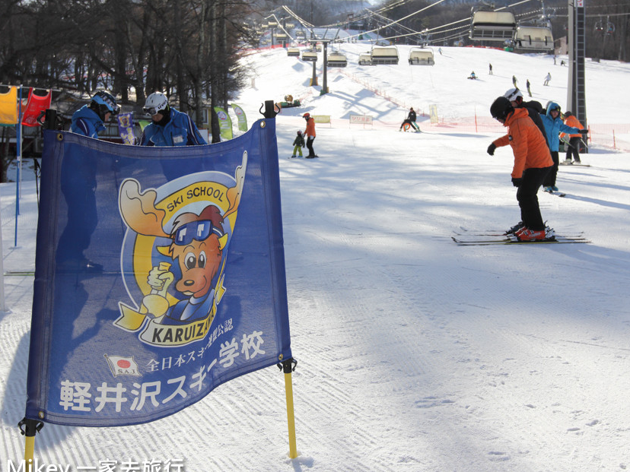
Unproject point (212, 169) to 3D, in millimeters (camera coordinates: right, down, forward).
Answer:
(-431, -283, 2586)

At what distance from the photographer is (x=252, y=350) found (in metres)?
2.84

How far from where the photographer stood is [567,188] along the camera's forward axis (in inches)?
470

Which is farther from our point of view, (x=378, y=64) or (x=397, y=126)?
(x=378, y=64)

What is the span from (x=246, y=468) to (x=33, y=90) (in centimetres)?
772

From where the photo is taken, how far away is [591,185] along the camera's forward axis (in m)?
12.3

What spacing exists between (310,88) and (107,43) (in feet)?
118

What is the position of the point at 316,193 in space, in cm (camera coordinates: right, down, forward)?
(3, -87, 1238)

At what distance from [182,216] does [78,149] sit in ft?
1.54

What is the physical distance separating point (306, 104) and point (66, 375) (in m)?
58.6

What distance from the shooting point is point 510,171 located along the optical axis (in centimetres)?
1470

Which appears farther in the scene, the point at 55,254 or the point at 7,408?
the point at 7,408

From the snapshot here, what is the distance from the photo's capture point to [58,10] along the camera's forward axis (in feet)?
78.3

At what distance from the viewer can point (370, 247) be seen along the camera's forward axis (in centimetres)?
753

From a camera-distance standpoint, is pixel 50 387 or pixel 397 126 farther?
pixel 397 126

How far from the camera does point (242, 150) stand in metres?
2.73

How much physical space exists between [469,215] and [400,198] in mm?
2141

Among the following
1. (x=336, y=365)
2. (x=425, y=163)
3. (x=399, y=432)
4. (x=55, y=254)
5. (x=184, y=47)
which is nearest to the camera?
(x=55, y=254)

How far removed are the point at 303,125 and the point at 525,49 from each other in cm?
1364

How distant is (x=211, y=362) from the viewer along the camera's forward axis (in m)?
2.70

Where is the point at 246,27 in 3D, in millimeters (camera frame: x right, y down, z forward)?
(-3529, -10840, 31723)

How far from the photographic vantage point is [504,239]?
771 cm

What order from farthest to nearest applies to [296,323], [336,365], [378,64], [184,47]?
[378,64], [184,47], [296,323], [336,365]
